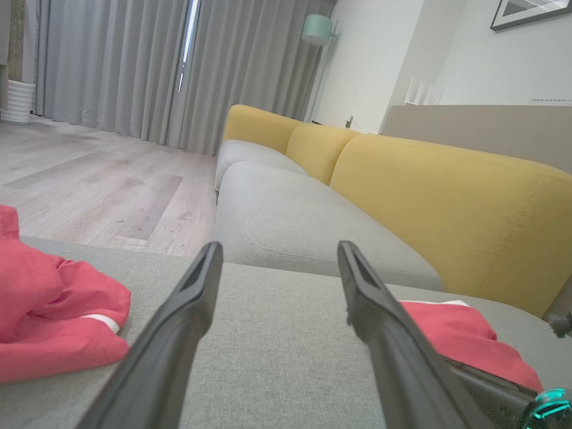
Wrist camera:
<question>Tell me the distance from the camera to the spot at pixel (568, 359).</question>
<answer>The spot at pixel (568, 359) sits about 43 cm away.</answer>
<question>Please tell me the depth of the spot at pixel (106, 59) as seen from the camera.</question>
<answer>300 cm from the camera.</answer>
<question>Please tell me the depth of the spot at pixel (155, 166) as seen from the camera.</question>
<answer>I'd estimate 235 cm.</answer>
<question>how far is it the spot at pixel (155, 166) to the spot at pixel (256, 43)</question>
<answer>It's about 192 cm.</answer>
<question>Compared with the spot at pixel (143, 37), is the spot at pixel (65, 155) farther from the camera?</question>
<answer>no</answer>
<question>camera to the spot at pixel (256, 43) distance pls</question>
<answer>That's 328 cm.</answer>
